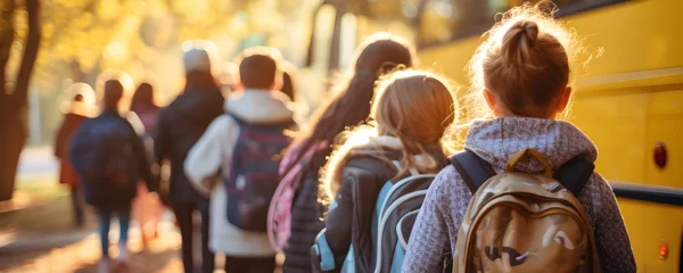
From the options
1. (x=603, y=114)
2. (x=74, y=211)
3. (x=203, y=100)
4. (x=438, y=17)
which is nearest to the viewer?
(x=603, y=114)

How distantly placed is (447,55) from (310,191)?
364 centimetres

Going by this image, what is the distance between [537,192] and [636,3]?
2342 mm

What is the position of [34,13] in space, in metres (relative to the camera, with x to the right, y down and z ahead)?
(-4.67, -1.88, 14.77)

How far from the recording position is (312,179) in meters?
4.00

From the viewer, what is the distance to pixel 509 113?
240 cm

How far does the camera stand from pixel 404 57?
4.00 meters

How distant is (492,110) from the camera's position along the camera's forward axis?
2465 millimetres

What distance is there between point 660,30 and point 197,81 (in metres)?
3.23

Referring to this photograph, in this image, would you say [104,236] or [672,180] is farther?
[104,236]

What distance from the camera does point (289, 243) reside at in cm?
405

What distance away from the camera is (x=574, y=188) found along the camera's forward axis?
230 centimetres

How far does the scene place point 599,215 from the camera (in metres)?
2.33

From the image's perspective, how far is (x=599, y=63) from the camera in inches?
183

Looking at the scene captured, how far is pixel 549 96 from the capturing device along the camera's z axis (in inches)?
93.5

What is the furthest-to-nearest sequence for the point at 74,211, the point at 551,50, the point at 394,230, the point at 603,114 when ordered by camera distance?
the point at 74,211 → the point at 603,114 → the point at 394,230 → the point at 551,50

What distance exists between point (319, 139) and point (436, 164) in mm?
954

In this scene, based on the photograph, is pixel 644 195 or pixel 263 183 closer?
pixel 644 195

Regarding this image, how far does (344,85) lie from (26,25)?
12273 mm

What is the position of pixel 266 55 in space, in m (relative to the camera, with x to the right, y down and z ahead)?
(-0.41, -0.45, 5.34)

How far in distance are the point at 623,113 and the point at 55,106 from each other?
170 feet

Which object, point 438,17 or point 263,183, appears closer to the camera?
point 263,183

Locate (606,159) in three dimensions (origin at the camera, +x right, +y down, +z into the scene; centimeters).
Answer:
(123, 11, 452)
